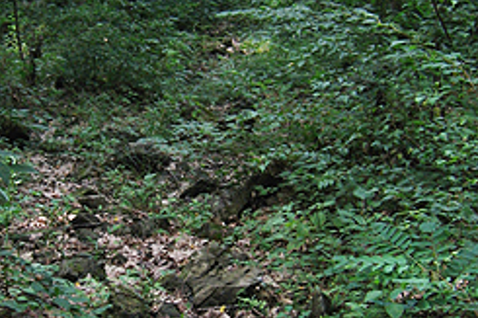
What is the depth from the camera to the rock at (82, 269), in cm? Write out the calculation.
Opposite edges: (59, 268), (105, 267)
Real span across the view ≈ 34.5 cm
Apparent span = √((105 − 59)² + (268 − 267)²) = 46 px
Focal length ≈ 610 px
Depth = focal length × real span ÷ apparent span = 610 × 34.5 ÷ 46 = 457.5 cm
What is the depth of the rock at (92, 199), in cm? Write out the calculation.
Opposite edges: (78, 199), (106, 200)
Real span across the view ≈ 27.1 cm
Apparent span = √((106 − 78)² + (200 − 199)²) = 28 px
Depth = focal length × real span ÷ apparent span = 610 × 27.1 ÷ 28 = 590.4 cm
